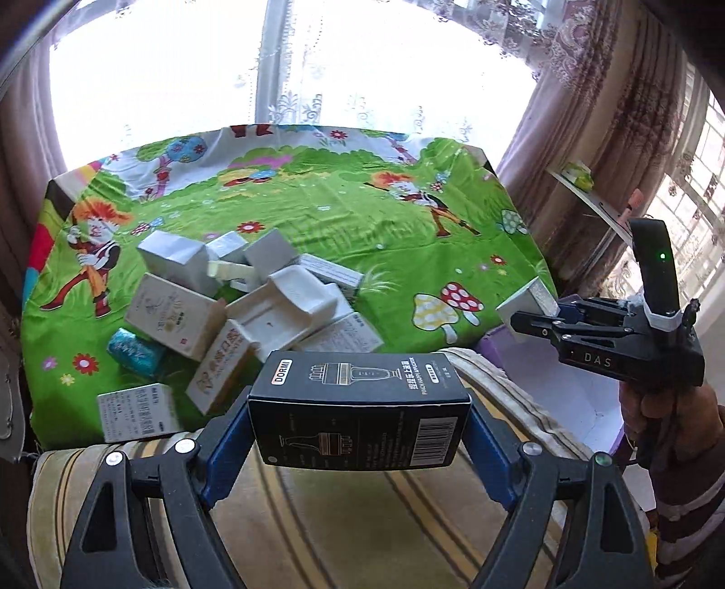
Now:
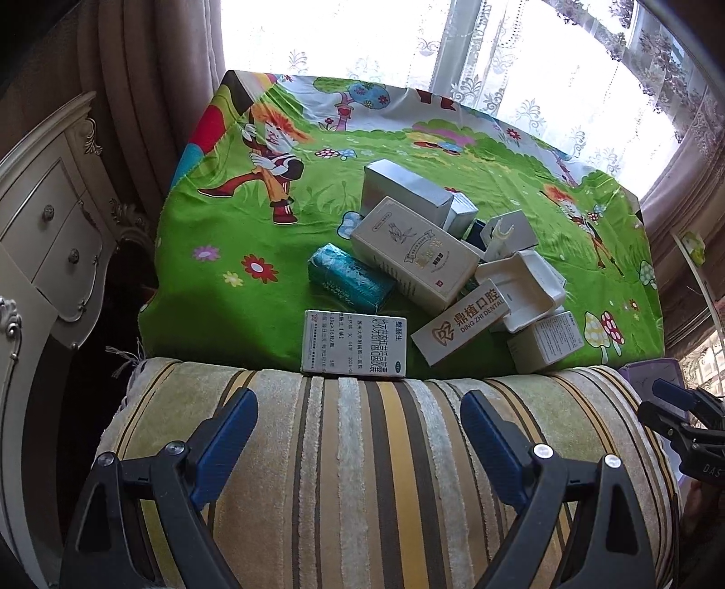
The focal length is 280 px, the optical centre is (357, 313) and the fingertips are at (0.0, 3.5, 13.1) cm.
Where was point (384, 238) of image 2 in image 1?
[143, 314]
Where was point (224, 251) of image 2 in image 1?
[60, 357]
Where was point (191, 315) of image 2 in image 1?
[52, 414]
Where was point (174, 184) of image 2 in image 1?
[23, 309]
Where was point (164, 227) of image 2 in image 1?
[24, 349]
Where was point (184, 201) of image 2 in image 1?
[31, 322]
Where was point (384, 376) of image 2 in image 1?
[152, 436]
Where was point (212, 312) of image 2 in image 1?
[61, 409]
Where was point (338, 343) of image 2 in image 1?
[119, 417]
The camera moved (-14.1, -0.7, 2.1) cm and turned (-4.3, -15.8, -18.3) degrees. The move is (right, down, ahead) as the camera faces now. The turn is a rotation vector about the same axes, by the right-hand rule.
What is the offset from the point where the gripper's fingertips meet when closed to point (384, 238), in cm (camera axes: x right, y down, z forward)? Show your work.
In image 1: (143, 314)
Lens distortion: too large to triangulate
Depth ≈ 21.5 cm
Right of the camera ≈ 2.2 cm
Down from the camera ≈ -5.9 cm
From the fingertips = (right, down, depth) - fingertips = (2.2, -5.9, 21.5) - (0.0, 3.5, 13.1) = (2.2, -9.4, 8.4) cm
Between the fingers? no
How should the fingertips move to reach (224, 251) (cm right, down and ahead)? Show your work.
In image 1: (60, 357)
Lens distortion: too large to triangulate
Depth ≈ 22.0 cm
Right of the camera ≈ -11.5 cm
Down from the camera ≈ -5.4 cm
From the fingertips = (right, down, depth) - fingertips = (-11.5, -5.4, 22.0) - (0.0, 3.5, 13.1) = (-11.5, -8.9, 8.9) cm
Between the fingers? no
